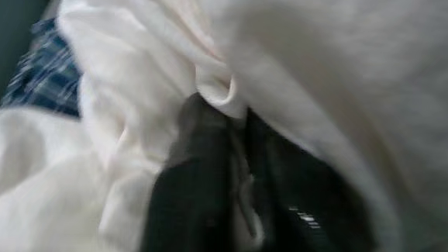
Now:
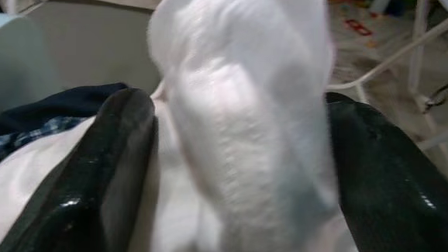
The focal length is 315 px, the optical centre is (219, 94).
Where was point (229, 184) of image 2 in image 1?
moved
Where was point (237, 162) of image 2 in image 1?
moved
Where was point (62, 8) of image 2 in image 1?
out of view
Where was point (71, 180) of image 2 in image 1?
on the gripper
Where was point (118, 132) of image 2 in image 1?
on the gripper
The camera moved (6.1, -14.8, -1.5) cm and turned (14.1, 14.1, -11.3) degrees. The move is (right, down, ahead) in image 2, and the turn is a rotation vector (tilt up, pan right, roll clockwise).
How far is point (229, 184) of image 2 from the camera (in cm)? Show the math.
Match in image 1: it moved, so can't triangulate
Estimated depth ≈ 6.6 cm
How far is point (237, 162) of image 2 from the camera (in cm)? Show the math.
Match in image 1: it moved, so can't triangulate
Estimated depth ≈ 6.5 cm
